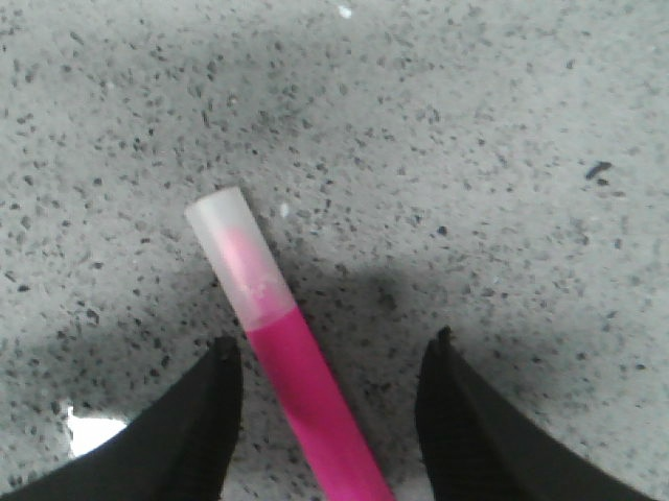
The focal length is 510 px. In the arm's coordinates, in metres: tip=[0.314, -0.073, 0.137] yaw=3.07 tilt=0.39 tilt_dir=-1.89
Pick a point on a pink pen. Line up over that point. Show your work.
Pink pen: pixel (338, 453)
Spot straight below the gripper: (324, 357)
Offset right in the picture ≈ 0.005 m
Offset up in the picture ≈ -0.023 m
Picture right, in the arm's axes = (cos(yaw), sin(yaw)) = (cos(3.07), sin(3.07)) = (-0.997, 0.072)
Picture up, in the arm's axes = (-sin(yaw), cos(yaw)) = (-0.072, -0.997)
Move = offset right · picture right + offset up · picture up = 0.005 · (-0.997, 0.072) + (-0.023) · (-0.072, -0.997) = (-0.003, 0.023) m
Goal = tip + move = (0.314, -0.073) + (-0.003, 0.023) = (0.311, -0.050) m
Length of the move = √((-0.003)² + 0.023²) = 0.023 m
Already lined up (within 0.02 m)? 0.023 ≥ 0.02, so no
